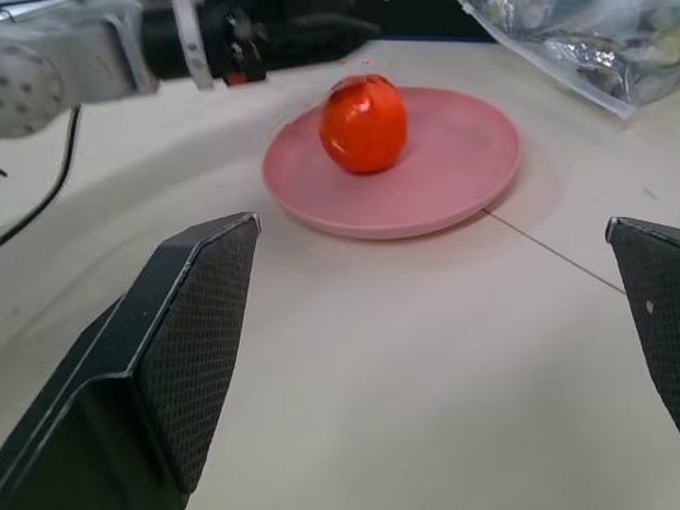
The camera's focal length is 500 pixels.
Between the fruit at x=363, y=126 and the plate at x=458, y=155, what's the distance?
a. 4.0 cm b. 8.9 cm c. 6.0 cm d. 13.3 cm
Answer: b
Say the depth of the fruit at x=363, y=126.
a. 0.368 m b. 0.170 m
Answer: a
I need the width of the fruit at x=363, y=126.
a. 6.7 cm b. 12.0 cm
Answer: a
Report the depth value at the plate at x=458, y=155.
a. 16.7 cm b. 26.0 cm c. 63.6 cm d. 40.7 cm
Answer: d
